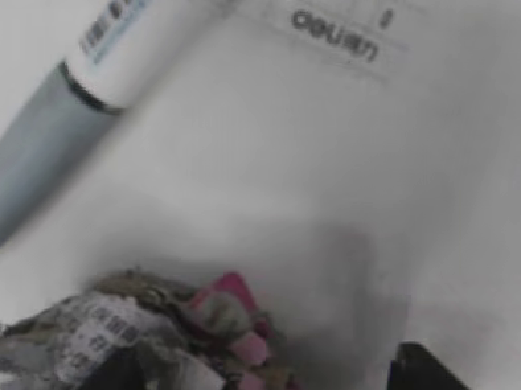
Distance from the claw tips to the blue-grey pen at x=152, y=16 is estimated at 6.5cm.
